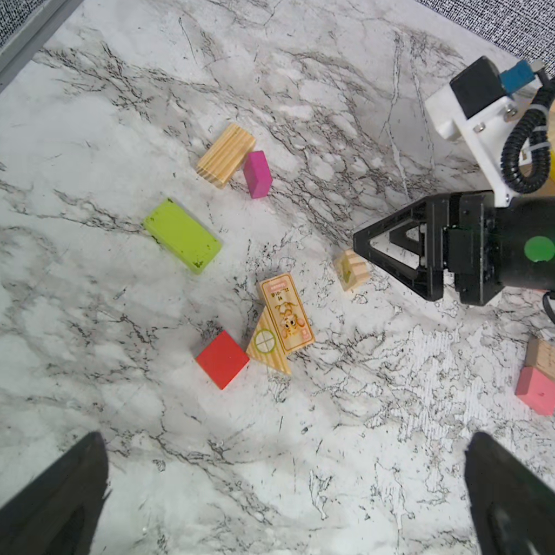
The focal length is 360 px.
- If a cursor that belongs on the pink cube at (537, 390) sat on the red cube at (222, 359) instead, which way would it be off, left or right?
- left
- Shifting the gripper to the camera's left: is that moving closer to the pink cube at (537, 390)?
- no
